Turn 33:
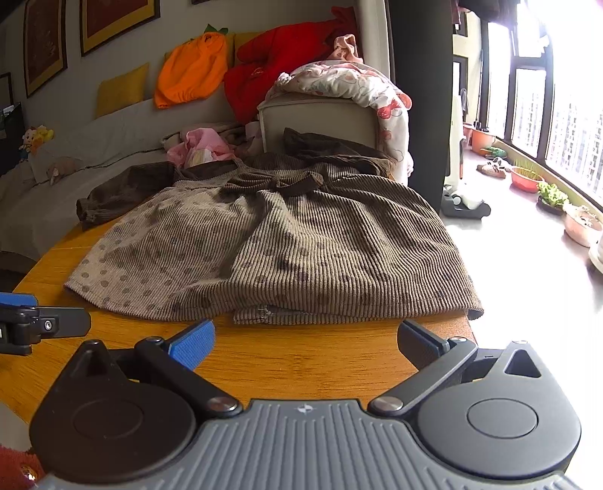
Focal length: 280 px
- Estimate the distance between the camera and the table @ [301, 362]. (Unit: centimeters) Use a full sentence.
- The table @ [301, 362] lies at roughly 18.8 centimetres from the camera.
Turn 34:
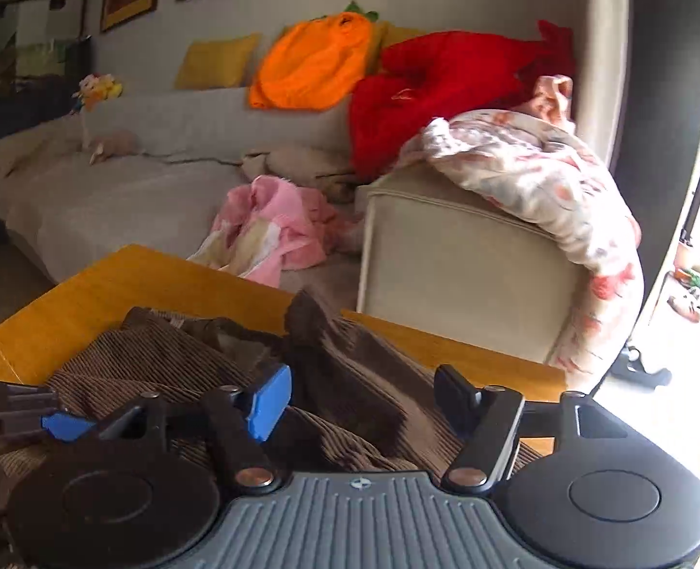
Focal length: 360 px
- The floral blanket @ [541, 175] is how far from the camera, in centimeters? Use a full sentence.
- The floral blanket @ [541, 175] lies at roughly 26.3 centimetres from the camera.
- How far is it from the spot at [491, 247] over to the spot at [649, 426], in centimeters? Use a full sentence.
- Going straight from the spot at [491, 247] to the spot at [649, 426] covers 115.6 centimetres.
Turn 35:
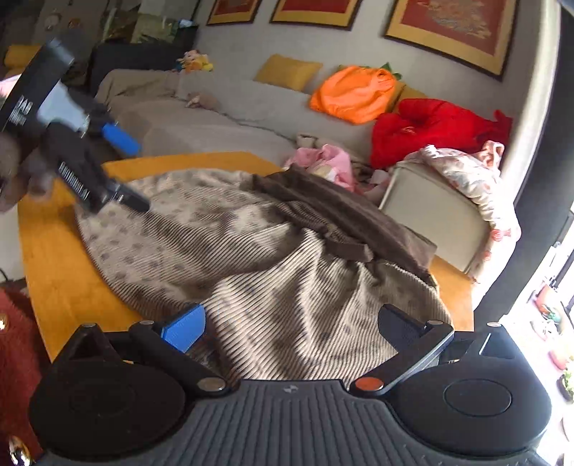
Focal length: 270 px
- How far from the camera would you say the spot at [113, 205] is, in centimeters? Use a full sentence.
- The photo places the spot at [113, 205] at a depth of 26.3 centimetres.
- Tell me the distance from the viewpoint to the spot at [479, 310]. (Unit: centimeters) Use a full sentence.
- The range from the camera to the spot at [479, 310] is 90.7 centimetres.
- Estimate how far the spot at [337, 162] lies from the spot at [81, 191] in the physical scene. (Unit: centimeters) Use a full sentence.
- The Euclidean distance from the spot at [81, 191] to the spot at [337, 162] measures 61.2 centimetres.
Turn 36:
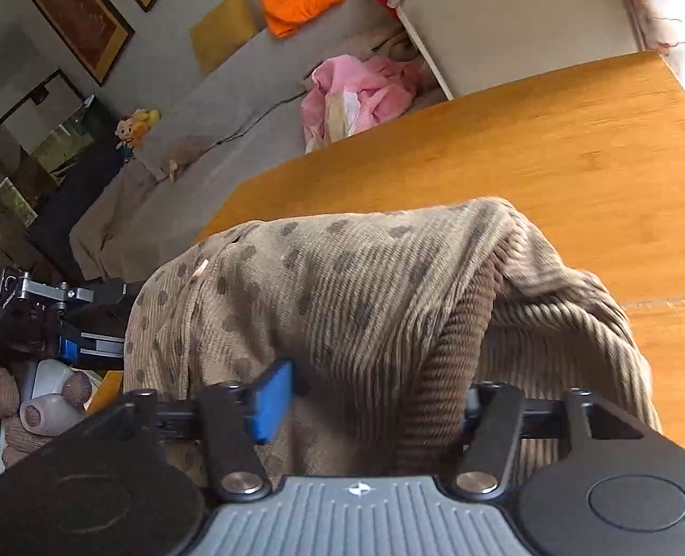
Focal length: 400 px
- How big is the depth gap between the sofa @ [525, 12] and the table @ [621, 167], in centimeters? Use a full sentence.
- The front-to-back separation from the table @ [621, 167] back to the sofa @ [525, 12] is 11.1 centimetres.
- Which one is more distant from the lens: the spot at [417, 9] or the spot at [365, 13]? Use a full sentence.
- Of the pair the spot at [417, 9] and the spot at [365, 13], the one farther out is the spot at [365, 13].
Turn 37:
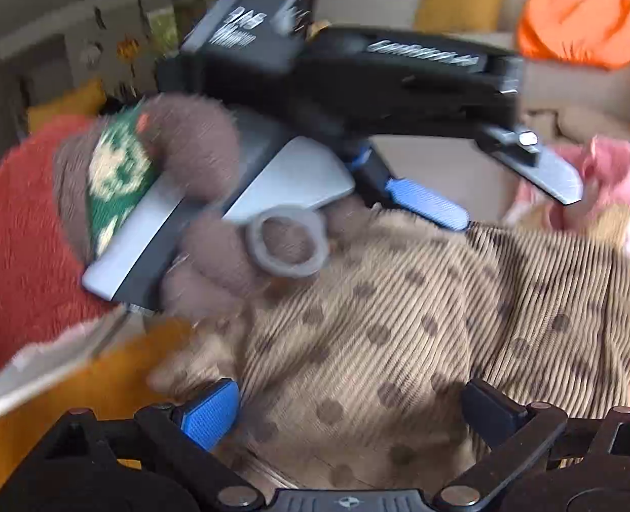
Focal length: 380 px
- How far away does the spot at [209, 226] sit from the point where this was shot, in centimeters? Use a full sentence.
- The z-distance from the camera to the spot at [209, 226] is 14.2 centimetres.
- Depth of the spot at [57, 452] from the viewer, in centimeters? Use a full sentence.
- The distance between the camera and the spot at [57, 452] comes out to 6.5 centimetres.
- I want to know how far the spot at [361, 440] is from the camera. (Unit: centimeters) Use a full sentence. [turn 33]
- The spot at [361, 440] has a depth from the camera of 4.5 centimetres.
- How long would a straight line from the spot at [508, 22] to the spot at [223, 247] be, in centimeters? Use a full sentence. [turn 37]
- The vector from the spot at [508, 22] to the spot at [223, 247] has a length of 116.1 centimetres.
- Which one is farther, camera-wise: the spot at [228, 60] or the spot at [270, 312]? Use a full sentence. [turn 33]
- Between the spot at [228, 60] and the spot at [270, 312], the one lying at greater depth is the spot at [228, 60].
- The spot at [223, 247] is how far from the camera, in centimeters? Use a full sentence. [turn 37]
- From where the picture was taken, the spot at [223, 247] is about 14.0 centimetres away.
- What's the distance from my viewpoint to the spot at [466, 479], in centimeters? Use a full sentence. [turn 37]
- Measured from the camera, the spot at [466, 479] is 5.5 centimetres away.
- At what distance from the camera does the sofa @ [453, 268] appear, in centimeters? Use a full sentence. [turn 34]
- The sofa @ [453, 268] lies at roughly 36.1 centimetres from the camera.
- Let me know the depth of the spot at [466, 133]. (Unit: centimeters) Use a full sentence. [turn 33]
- The camera sees the spot at [466, 133] at a depth of 269.7 centimetres.
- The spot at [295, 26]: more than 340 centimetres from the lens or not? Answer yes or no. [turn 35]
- no
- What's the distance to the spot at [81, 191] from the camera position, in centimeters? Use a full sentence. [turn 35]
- The range from the camera to the spot at [81, 191] is 15.5 centimetres.
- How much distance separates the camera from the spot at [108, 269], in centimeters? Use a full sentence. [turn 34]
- The spot at [108, 269] lies at roughly 41.1 centimetres from the camera.
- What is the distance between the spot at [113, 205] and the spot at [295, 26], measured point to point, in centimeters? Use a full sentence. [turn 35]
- Taking depth into account, the spot at [113, 205] and the spot at [295, 26] are 187.5 centimetres apart.
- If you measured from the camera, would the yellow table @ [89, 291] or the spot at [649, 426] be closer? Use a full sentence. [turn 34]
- Of the yellow table @ [89, 291] and the spot at [649, 426], the shallower in depth is the yellow table @ [89, 291].
